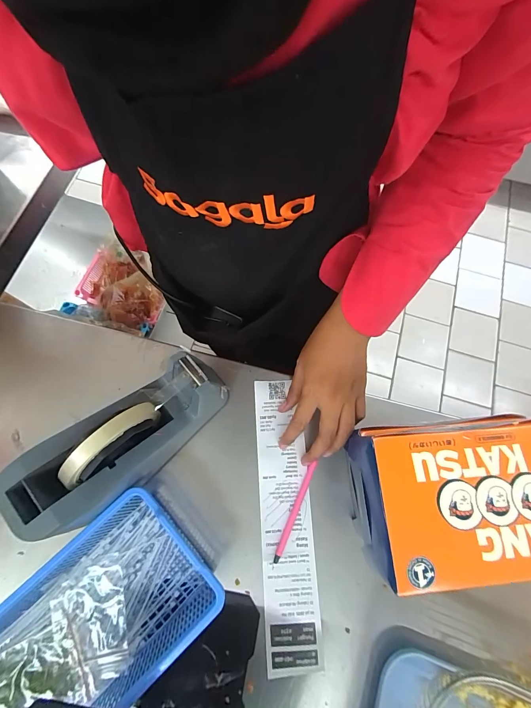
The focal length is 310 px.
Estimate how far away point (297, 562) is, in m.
0.34
